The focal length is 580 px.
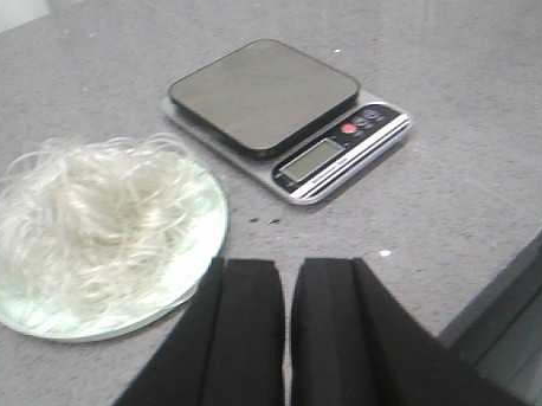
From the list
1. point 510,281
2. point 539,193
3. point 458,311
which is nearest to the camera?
point 458,311

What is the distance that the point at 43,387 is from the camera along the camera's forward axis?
37.9cm

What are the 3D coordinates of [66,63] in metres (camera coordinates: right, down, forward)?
(-0.232, -0.159, 0.662)

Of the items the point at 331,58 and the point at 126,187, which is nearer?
the point at 126,187

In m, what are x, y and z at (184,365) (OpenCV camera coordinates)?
(-0.012, 0.022, 0.083)

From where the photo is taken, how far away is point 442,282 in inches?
15.93

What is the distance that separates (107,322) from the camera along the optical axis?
1.263ft

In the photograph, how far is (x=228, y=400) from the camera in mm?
78

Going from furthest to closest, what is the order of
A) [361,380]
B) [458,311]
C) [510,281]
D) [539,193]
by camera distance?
[539,193], [510,281], [458,311], [361,380]

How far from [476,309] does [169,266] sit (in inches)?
8.46

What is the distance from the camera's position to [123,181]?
0.40m

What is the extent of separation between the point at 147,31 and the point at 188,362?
67.5 centimetres

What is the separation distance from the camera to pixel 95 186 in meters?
0.39

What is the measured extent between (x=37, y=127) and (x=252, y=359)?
0.55 meters

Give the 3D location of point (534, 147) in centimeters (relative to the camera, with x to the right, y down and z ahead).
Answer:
(22.6, -4.8, 49.2)

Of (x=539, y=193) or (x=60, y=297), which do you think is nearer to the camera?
(x=60, y=297)

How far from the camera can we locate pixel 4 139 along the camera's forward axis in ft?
1.87

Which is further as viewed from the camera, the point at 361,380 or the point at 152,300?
the point at 152,300

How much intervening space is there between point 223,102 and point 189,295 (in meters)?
0.19

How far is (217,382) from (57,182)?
1.073 feet

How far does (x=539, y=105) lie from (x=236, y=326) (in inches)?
20.45

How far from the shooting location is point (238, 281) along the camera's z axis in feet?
0.35

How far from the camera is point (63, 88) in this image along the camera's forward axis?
0.62 metres
